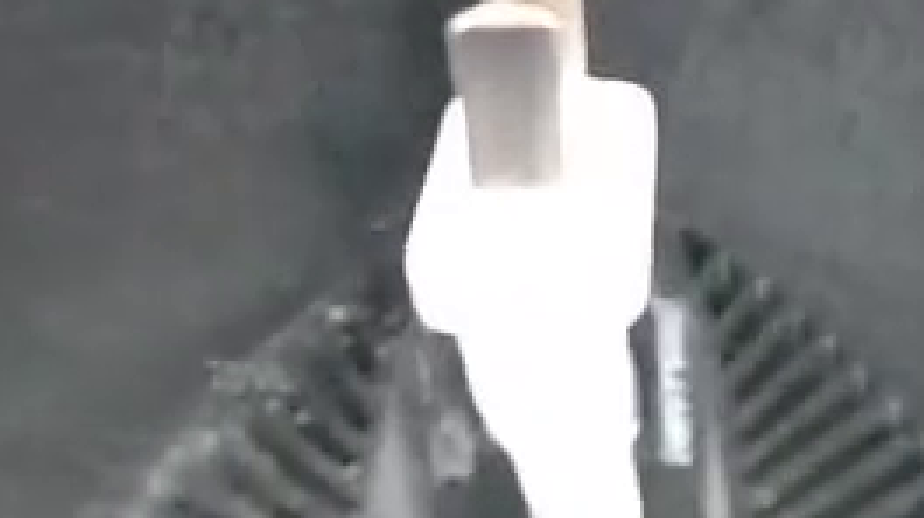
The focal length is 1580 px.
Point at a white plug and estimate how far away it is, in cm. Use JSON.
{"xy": [533, 222], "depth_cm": 11.2}
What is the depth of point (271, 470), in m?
0.10
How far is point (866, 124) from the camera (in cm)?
12.8
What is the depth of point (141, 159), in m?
0.12
